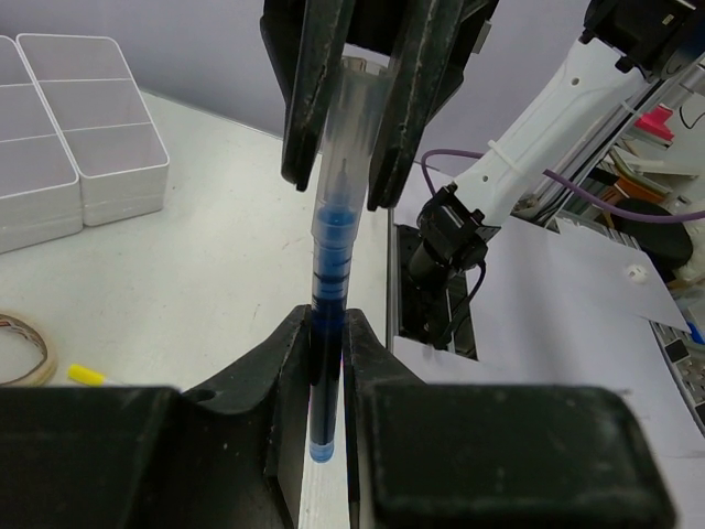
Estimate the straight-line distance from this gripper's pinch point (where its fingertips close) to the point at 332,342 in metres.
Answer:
0.025

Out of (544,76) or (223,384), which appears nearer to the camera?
(223,384)

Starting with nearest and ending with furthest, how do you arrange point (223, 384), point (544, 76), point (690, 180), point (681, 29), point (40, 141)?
point (223, 384)
point (681, 29)
point (40, 141)
point (544, 76)
point (690, 180)

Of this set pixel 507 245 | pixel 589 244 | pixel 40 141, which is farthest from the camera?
pixel 589 244

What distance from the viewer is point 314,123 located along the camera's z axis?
72 millimetres

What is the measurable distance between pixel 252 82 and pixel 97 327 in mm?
472

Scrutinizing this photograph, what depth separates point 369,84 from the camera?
3.31 inches

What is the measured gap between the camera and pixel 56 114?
1.439 ft

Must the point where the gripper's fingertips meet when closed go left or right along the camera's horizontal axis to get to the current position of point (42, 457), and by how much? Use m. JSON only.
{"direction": "left", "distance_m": 0.016}

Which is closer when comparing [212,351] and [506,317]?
[212,351]

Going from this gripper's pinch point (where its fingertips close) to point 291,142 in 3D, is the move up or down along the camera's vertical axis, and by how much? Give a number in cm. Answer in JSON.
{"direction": "up", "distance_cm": 3.8}

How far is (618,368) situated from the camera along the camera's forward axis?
0.640 metres

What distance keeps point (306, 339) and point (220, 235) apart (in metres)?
0.439

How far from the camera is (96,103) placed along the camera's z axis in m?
0.463

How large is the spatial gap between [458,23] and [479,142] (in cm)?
74.1

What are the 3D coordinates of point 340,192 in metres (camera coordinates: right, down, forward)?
(-0.001, -0.017, 0.096)

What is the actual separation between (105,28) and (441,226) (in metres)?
0.595

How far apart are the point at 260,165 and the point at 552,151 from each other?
1.310ft

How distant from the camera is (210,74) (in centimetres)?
69.3

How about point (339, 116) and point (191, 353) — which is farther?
point (191, 353)

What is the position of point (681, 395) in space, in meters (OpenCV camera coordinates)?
(0.513, 0.193, 0.651)

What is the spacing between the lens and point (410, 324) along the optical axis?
0.541 m

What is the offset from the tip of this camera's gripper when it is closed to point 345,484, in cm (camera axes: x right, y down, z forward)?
(0.6, 18.0, 24.2)

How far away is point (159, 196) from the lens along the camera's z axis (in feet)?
1.647

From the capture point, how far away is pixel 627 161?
2021mm

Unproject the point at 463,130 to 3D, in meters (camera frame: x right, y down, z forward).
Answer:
(0.206, -0.238, 0.745)

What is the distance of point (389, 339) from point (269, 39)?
1.430 feet
